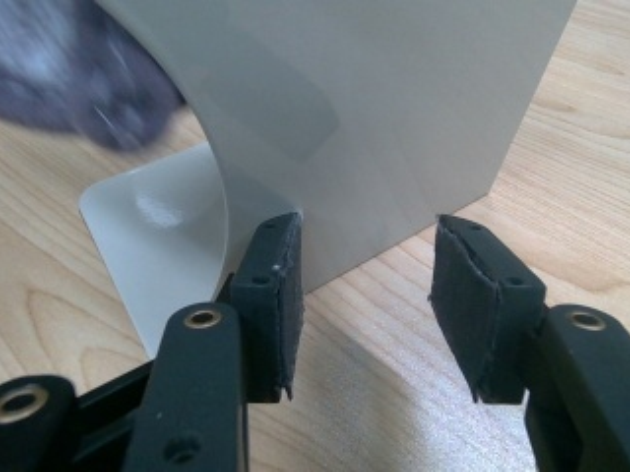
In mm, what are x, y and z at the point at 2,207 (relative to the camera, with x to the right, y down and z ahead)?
(-114, -10, 160)

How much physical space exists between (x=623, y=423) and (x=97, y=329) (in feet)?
0.42

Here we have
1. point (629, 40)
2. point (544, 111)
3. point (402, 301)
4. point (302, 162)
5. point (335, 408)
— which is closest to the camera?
point (302, 162)

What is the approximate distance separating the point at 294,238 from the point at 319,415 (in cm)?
5.4

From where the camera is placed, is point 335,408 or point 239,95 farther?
point 335,408

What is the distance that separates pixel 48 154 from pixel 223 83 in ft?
0.48

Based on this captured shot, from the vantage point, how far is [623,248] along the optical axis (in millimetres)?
152

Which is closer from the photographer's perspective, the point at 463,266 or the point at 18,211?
the point at 463,266

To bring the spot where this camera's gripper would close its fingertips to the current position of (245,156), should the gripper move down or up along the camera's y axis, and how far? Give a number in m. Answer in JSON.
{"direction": "up", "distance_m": 0.021}

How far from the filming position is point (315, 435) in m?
0.11

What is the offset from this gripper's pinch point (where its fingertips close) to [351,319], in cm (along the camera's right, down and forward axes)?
(-0.2, 2.0, 2.1)

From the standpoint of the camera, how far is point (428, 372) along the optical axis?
4.81 inches

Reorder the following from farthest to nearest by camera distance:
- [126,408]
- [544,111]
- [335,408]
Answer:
[544,111], [335,408], [126,408]

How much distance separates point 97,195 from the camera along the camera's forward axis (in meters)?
0.17

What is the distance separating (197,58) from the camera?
63 millimetres

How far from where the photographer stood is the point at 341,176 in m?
0.10

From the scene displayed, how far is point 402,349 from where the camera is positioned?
0.13m

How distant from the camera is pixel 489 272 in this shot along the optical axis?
7.5cm

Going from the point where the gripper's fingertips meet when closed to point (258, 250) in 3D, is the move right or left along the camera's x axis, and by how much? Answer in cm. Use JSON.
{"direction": "left", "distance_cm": 2.4}

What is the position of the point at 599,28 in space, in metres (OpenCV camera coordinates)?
(0.187, -0.136, 0.270)

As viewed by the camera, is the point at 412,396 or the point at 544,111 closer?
the point at 412,396

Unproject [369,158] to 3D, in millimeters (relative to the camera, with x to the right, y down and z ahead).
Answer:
(13, -18, 98)

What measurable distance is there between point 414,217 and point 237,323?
8.8cm

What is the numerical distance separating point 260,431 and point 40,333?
7.2 centimetres

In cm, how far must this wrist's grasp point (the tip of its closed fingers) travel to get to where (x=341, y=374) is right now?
3.5

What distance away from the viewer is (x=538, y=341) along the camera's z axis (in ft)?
0.23

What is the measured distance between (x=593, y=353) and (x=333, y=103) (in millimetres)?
60
